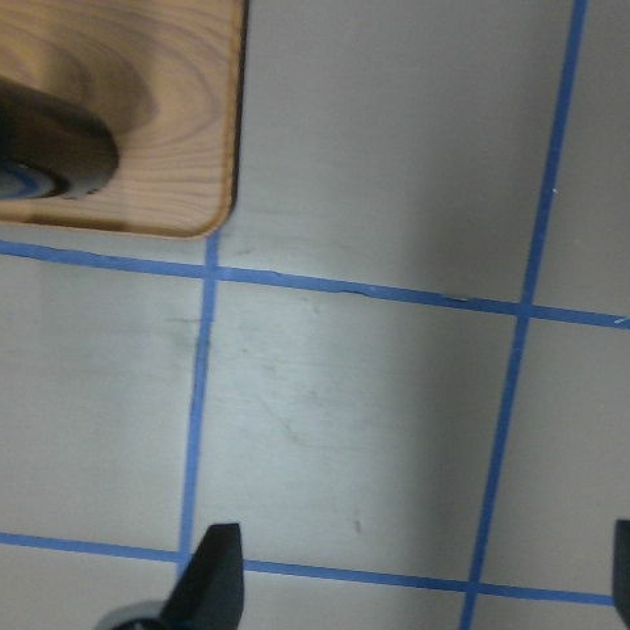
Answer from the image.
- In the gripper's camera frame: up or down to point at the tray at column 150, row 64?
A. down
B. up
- B
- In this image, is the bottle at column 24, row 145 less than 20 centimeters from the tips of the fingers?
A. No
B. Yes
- A
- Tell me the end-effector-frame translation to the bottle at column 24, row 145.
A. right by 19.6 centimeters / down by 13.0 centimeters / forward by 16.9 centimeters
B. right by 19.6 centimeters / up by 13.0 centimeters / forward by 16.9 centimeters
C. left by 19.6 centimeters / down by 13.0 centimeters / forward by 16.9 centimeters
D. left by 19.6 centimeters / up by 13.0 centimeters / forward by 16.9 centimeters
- D
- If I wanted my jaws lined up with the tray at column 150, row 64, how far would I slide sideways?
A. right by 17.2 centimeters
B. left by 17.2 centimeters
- B
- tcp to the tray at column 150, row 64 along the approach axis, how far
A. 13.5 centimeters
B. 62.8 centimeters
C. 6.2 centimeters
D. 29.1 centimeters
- D
